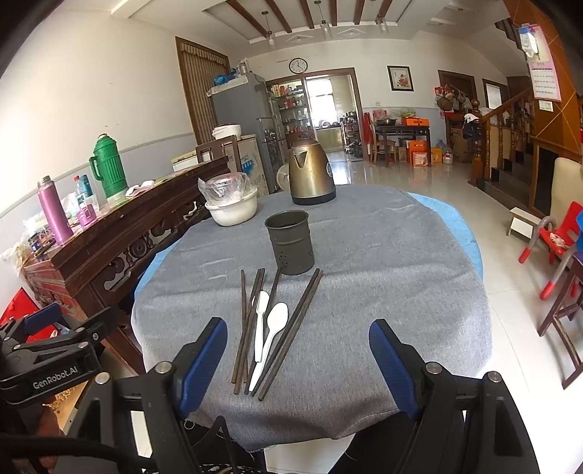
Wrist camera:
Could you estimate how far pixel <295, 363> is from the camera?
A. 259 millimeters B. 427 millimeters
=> A
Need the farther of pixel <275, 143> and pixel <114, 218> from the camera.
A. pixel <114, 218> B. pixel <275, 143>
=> B
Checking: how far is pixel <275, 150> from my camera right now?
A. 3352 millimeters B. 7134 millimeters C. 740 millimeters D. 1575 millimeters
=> A
